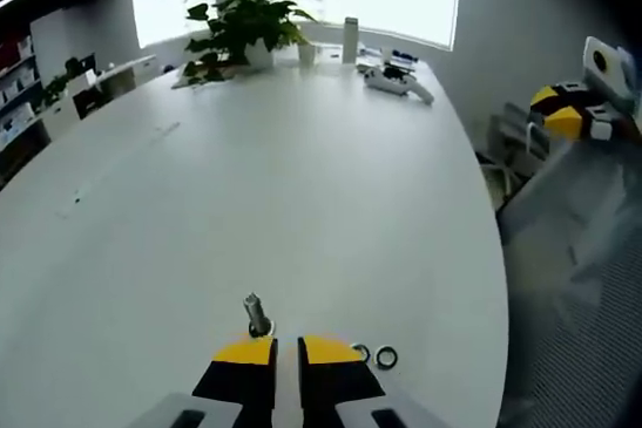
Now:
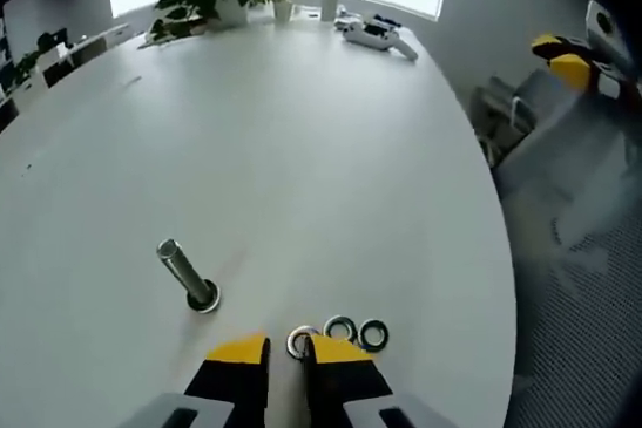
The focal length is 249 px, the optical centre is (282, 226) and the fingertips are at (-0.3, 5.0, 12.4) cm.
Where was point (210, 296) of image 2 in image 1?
[267, 328]
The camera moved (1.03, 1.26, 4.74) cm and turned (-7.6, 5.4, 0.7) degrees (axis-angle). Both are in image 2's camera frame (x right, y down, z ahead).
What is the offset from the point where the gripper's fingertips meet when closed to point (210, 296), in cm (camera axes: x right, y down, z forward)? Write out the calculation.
In image 1: (267, 328)
Lens distortion: too large to triangulate
Estimated depth ≈ 13.0 cm
Right of the camera ≈ -4.0 cm
Down from the camera ≈ 3.9 cm
Offset = (right, down, depth) − fingertips = (-4.0, 3.9, 13.0) − (-0.3, 5.0, 12.4) = (-3.7, -1.1, 0.6) cm
Is that point where the fingertips would close? maybe
